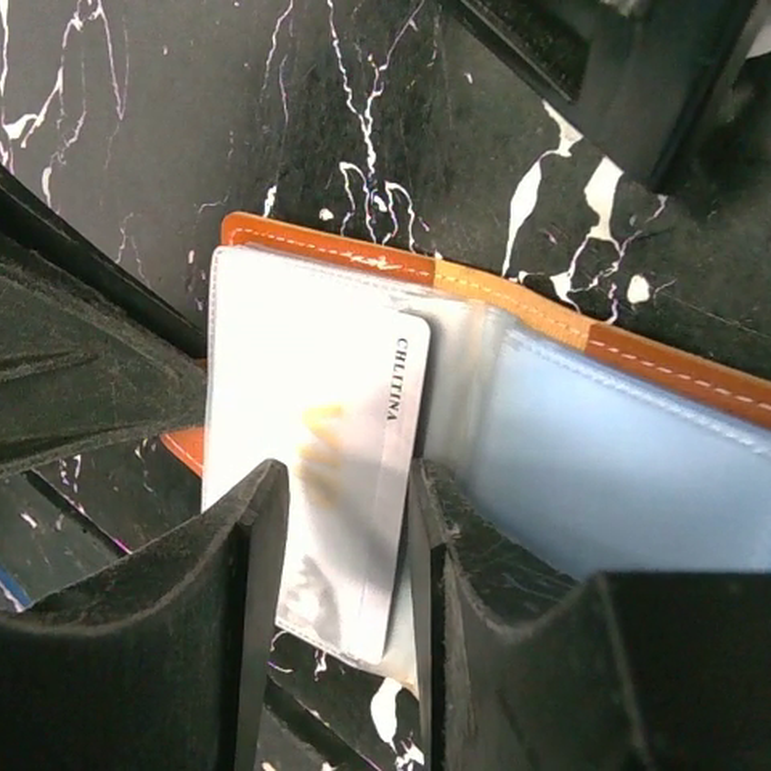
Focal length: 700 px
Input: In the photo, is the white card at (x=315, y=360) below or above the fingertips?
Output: Above.
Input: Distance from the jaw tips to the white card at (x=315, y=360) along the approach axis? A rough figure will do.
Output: Approx. 2 cm.
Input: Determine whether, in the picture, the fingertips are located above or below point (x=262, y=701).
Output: Above.
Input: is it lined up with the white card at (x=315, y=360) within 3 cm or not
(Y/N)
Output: Y.
